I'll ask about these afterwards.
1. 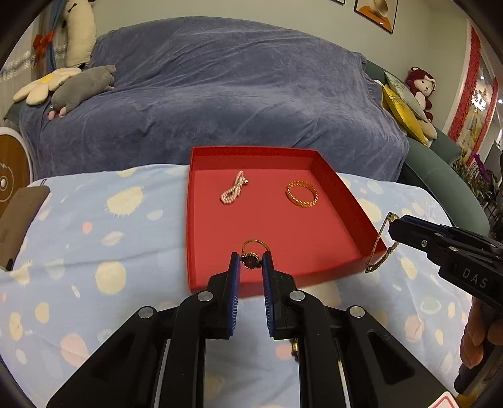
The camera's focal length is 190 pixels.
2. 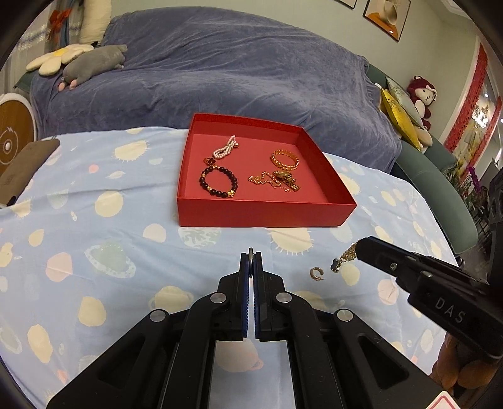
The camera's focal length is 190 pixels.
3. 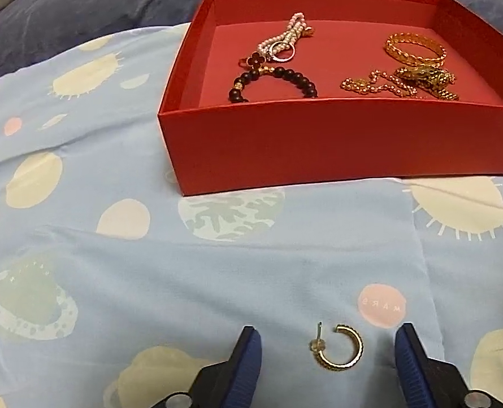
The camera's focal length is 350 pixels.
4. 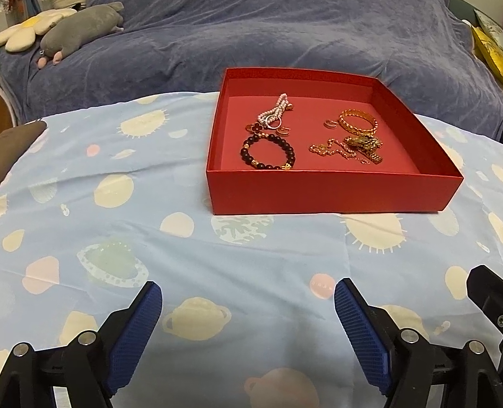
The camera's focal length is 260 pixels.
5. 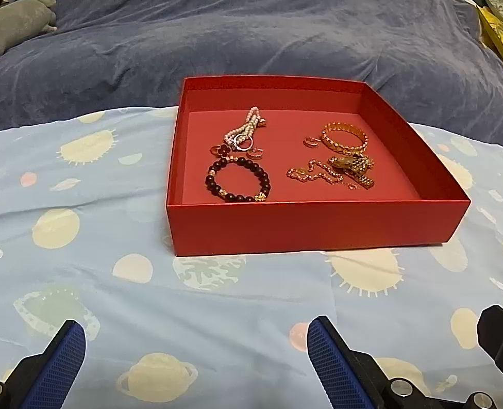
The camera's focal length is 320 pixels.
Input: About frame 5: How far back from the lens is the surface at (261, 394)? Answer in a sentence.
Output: The depth of the surface at (261, 394) is 157 mm.
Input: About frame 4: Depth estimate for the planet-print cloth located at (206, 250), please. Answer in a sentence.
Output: Relative to the camera, the planet-print cloth located at (206, 250) sits at a depth of 198 mm.
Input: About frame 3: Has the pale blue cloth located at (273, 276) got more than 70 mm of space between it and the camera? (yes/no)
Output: Yes
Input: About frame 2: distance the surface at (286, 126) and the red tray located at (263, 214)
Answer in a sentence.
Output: Going straight from the surface at (286, 126) to the red tray located at (263, 214) covers 259 mm.
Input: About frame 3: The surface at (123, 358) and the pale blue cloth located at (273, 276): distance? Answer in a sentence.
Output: Measured in 3D, the distance from the surface at (123, 358) to the pale blue cloth located at (273, 276) is 70 mm.
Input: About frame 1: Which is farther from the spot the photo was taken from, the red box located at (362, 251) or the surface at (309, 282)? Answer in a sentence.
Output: Between the red box located at (362, 251) and the surface at (309, 282), the more distant from the lens is the red box located at (362, 251).
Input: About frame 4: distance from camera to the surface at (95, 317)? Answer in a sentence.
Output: The estimated depth of the surface at (95, 317) from the camera is 151 mm.
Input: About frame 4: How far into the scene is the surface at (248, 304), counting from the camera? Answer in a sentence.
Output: The depth of the surface at (248, 304) is 169 mm.
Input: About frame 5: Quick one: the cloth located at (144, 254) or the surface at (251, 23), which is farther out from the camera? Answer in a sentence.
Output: Comparing how far the surface at (251, 23) and the cloth located at (144, 254) are from the camera, the farther is the surface at (251, 23).
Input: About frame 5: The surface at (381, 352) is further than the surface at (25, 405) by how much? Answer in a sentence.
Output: Behind the surface at (25, 405), at a greater camera distance, sits the surface at (381, 352), by 132 mm.
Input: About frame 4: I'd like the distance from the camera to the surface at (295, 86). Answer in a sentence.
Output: From the lens, the surface at (295, 86) is about 366 mm away.
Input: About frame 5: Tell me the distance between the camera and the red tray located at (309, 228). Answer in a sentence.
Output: The red tray located at (309, 228) is at a depth of 220 mm.
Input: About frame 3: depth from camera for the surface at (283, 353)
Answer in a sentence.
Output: In camera coordinates, the surface at (283, 353) has a depth of 119 mm.
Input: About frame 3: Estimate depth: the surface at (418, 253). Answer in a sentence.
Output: The camera depth at the surface at (418, 253) is 142 mm.
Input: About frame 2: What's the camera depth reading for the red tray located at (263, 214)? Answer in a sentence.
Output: The camera depth at the red tray located at (263, 214) is 233 mm.
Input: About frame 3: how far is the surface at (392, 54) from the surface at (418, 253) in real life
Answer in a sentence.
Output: The straight-line distance between the surface at (418, 253) and the surface at (392, 54) is 203 mm.
